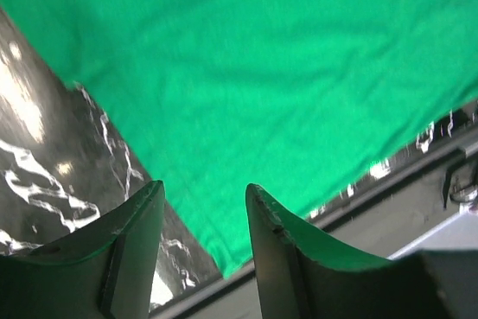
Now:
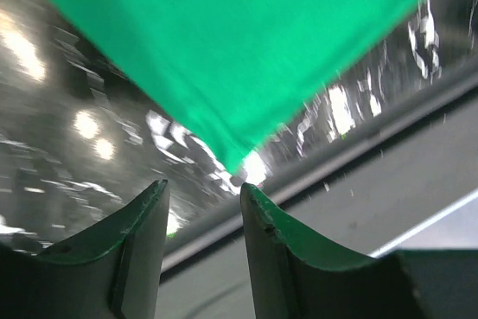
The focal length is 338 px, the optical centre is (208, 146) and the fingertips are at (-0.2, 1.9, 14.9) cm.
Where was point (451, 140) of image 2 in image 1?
[396, 209]
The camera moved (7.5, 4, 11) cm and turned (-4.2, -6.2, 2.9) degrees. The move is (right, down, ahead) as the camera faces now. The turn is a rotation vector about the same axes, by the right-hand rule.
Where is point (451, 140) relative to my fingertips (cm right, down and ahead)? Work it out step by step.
Same point in image 1: (396, 209)
Lens distortion: small
Corrected for the turn = (396, 209) rotated by (4.2, 6.2, -2.9) degrees = (447, 176)
Parallax in y = 176 - 140 = 36 px
Pixels from centre = 176 - 146 = 30 px
Depth = (focal length * move down - pixels from centre * move ahead) / parallax = (338 * 4 - 30 * 11) / 36 = (1352 - 330) / 36 = 1022 / 36 = 28.4 cm
Right of the camera ≈ 20.7 cm
Down from the camera ≈ -0.5 cm
From the fingertips = (right, down, depth) - fingertips = (20.7, -0.5, 28.4) - (-0.2, 1.9, 14.9) = (20.9, -2.4, 13.5) cm
Is that point where the fingertips would close? no
